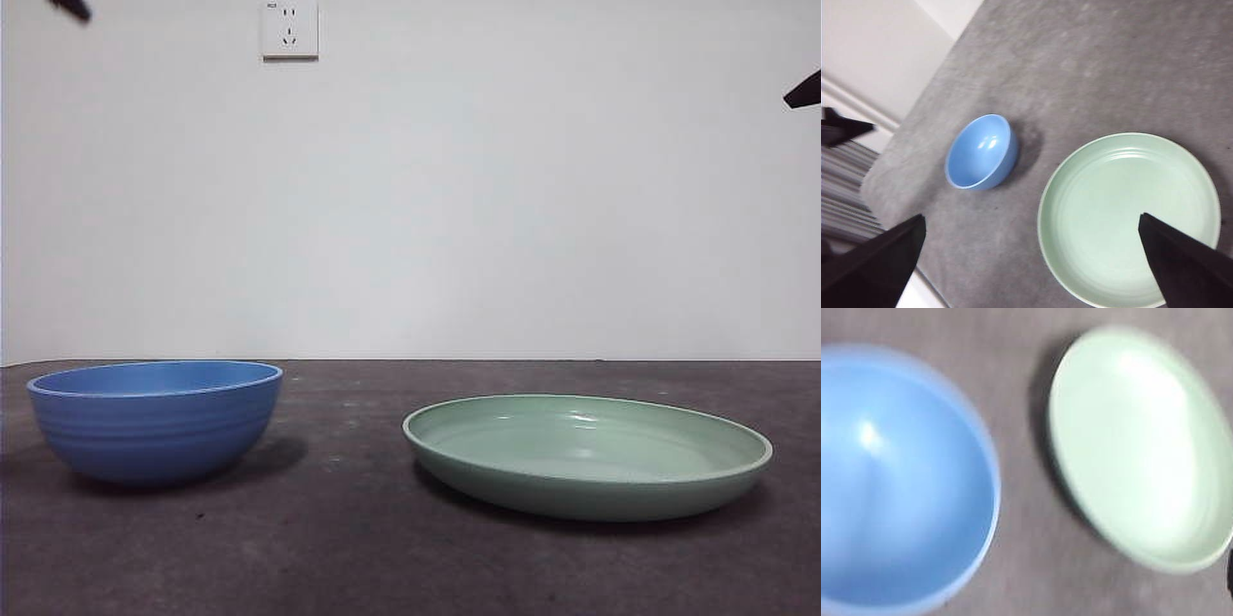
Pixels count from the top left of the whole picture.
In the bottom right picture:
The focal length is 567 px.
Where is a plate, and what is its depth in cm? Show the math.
Position in the image: (1143, 448)
Opposite edges: (1075, 341), (1213, 562)
Span in the image = √((1213 − 1075)² + (562 − 341)²) = 261 px
Real span ≈ 20.0 cm
Distance = focal length × real span ÷ span in the image = 567 × 20.0 ÷ 261 = 43.4 cm
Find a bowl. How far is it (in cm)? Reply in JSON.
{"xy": [858, 483], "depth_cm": 32.8}
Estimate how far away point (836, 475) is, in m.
0.322
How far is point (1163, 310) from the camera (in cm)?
56.9
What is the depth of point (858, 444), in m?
0.332
